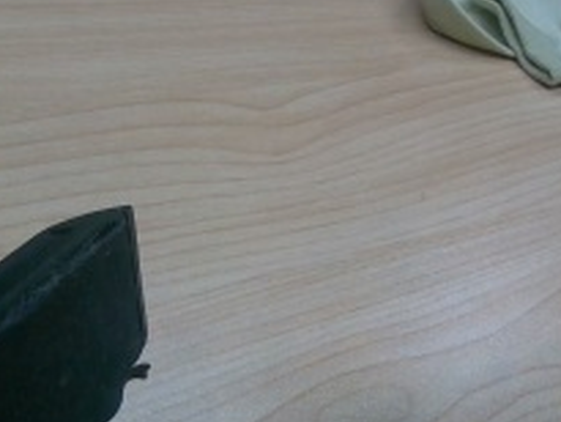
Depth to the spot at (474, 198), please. 19.2 centimetres
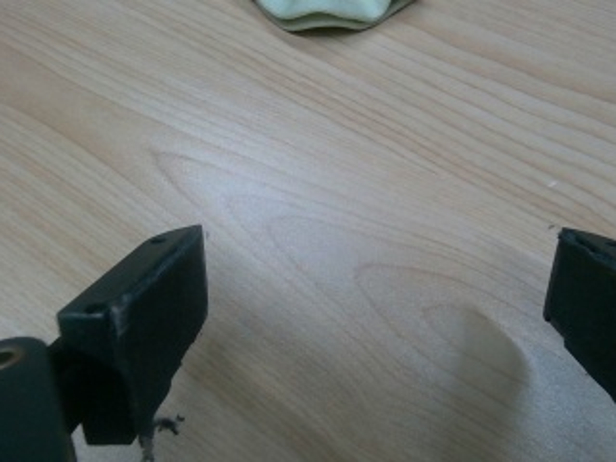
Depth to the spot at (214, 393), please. 10.1 centimetres
